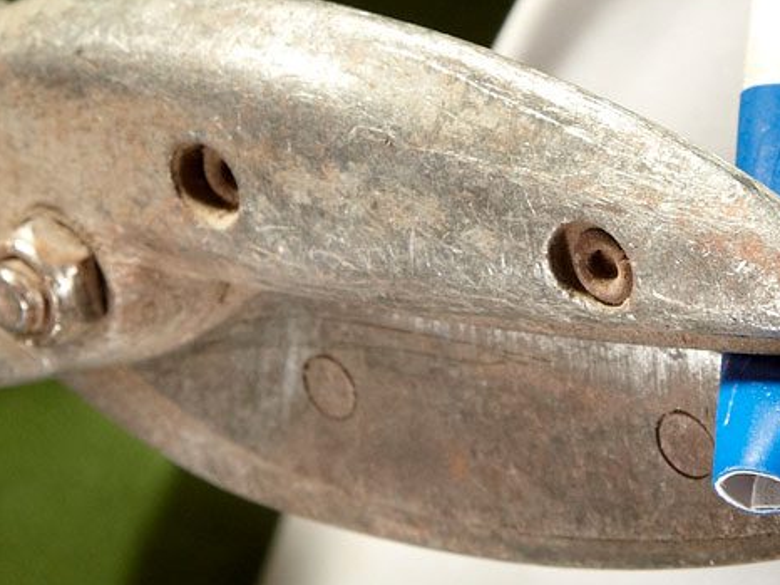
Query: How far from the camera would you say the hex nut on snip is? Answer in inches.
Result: About 11.5 in.
